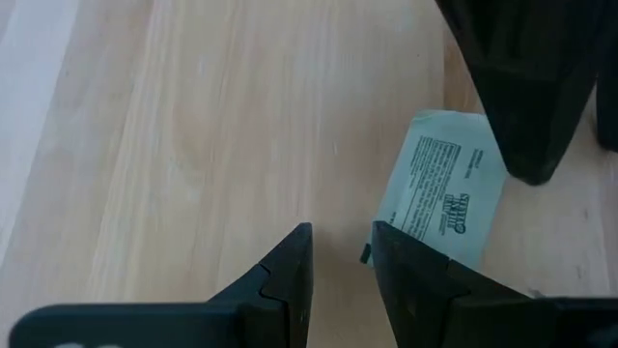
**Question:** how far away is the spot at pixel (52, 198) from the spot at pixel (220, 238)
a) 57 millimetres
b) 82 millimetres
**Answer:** b)

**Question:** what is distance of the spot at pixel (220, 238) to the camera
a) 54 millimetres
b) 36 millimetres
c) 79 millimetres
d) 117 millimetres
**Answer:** d)

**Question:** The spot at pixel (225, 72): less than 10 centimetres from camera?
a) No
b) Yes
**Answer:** a)

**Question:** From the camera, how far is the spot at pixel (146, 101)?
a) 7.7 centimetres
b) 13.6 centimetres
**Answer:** b)

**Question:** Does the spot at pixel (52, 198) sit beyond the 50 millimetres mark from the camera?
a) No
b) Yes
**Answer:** b)

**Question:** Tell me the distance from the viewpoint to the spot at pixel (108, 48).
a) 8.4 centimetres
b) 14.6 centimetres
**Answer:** b)

